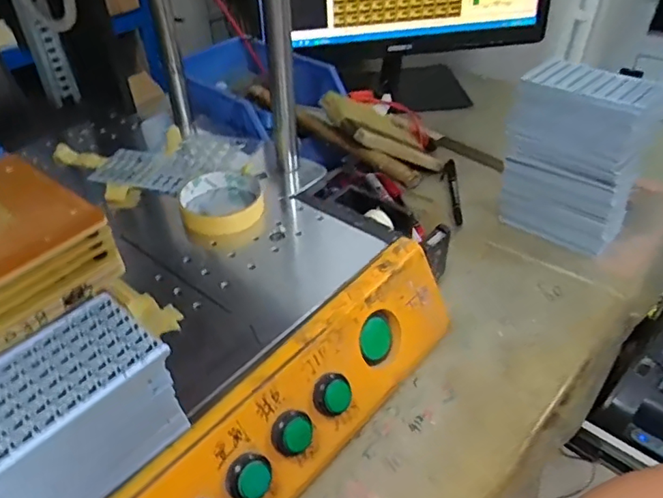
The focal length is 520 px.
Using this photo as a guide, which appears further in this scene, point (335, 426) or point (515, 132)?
point (515, 132)

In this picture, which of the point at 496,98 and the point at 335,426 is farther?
the point at 496,98

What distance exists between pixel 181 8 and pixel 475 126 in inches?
73.94

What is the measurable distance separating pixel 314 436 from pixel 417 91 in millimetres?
693

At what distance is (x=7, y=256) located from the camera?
333 mm

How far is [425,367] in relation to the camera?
18.27 inches

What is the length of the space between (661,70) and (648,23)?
99 millimetres

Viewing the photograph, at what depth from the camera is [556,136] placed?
534mm

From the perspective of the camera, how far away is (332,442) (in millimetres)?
393

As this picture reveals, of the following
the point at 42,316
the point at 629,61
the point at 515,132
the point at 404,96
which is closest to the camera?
the point at 42,316

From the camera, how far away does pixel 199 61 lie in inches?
31.46

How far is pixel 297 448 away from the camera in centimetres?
35.3

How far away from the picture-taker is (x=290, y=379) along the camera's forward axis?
1.214 feet

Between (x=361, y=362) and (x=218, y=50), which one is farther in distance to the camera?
(x=218, y=50)

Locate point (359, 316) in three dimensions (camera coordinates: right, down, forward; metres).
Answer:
(0.022, 0.055, 0.415)

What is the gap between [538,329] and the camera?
0.500m

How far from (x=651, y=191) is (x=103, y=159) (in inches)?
25.50

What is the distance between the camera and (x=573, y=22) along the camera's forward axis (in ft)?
2.905

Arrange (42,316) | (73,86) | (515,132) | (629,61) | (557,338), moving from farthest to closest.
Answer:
(629,61), (73,86), (515,132), (557,338), (42,316)

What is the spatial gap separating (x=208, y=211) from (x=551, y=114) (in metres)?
0.355

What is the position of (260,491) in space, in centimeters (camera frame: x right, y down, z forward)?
(-4.8, 16.1, 33.3)

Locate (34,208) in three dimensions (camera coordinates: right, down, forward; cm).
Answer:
(-21.6, -2.9, 36.9)

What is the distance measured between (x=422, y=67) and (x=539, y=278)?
48.8cm
